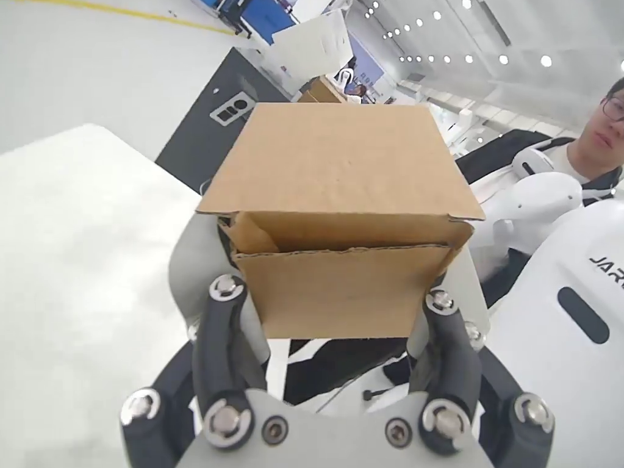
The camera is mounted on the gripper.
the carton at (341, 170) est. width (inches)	3
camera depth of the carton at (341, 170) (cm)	10
